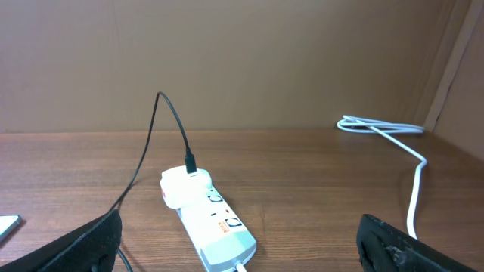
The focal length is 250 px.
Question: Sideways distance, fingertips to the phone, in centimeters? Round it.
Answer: 32 centimetres left

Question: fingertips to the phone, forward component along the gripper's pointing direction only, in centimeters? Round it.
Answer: about 19 centimetres

